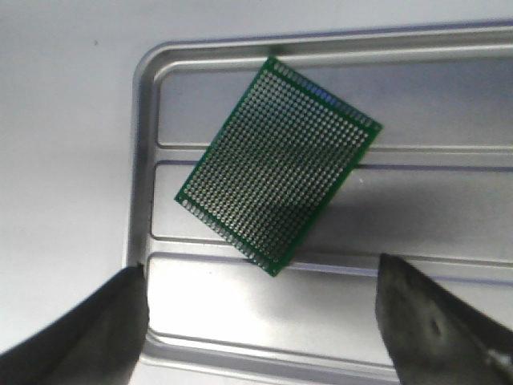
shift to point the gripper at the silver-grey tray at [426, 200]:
2.6 inches right and 0.3 inches up
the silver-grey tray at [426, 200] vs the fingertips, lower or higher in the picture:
higher
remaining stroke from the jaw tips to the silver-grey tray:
2.0 inches
